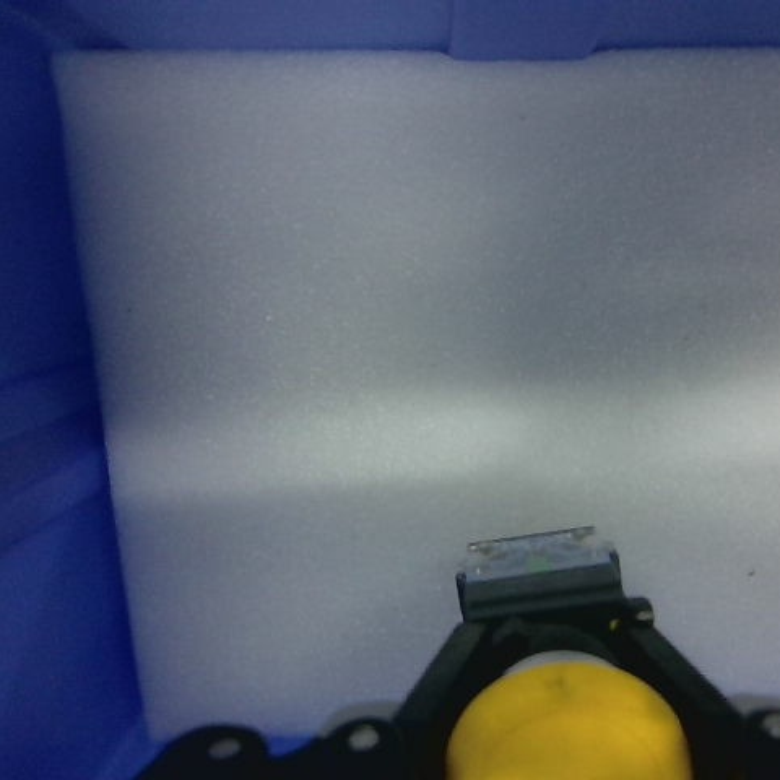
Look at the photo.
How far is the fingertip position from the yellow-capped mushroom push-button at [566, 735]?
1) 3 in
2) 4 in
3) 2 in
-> 3
